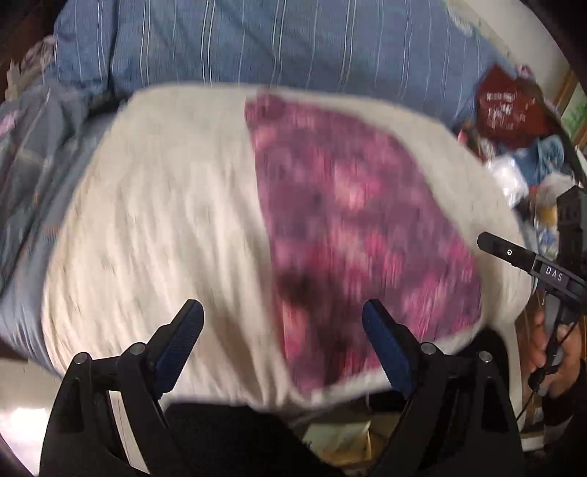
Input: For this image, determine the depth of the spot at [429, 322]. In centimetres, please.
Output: About 15.7 cm
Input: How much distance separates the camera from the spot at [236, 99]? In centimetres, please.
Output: About 31.4 cm
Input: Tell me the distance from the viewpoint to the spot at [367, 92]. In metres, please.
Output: About 0.430 m
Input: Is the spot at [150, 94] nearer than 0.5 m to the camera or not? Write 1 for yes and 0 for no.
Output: 1
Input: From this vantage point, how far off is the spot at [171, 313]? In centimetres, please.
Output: About 15.2 cm
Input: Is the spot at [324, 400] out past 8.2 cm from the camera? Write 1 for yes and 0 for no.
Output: 1
